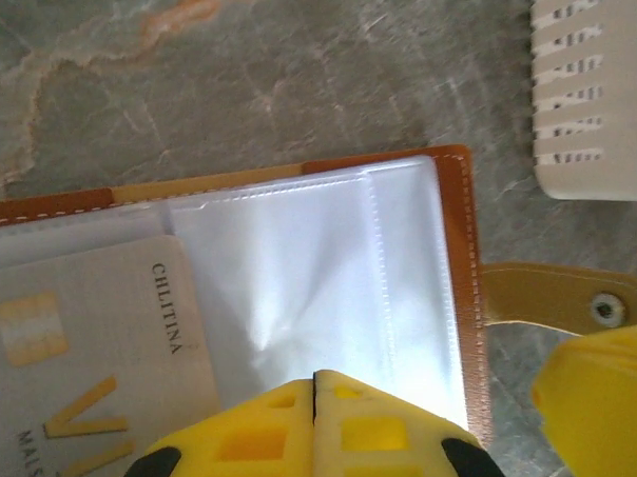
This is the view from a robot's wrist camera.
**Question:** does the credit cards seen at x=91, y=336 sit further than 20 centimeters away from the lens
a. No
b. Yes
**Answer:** a. No

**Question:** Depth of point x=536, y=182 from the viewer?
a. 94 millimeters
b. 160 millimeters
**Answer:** b. 160 millimeters

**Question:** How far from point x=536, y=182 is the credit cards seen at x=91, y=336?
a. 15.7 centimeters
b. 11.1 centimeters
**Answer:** a. 15.7 centimeters

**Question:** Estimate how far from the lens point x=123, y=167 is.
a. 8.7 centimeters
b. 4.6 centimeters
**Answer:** a. 8.7 centimeters

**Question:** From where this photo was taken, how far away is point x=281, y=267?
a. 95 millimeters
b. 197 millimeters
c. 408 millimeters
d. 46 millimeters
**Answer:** a. 95 millimeters

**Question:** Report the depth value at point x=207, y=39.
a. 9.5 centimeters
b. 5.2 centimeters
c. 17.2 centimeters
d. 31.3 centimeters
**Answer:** a. 9.5 centimeters

